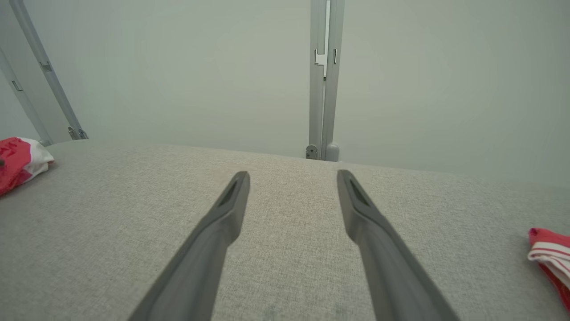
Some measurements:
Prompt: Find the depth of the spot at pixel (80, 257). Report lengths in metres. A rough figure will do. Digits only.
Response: 0.20

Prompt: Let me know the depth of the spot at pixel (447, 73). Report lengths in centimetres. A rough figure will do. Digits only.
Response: 51

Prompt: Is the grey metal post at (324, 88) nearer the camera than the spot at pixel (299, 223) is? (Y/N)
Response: N

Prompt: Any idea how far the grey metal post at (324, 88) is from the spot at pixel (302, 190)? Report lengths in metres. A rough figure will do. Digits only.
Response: 0.41

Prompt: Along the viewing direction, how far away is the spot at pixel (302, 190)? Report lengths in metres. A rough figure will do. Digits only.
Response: 0.28

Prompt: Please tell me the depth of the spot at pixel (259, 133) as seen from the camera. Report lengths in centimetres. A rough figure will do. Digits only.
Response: 72

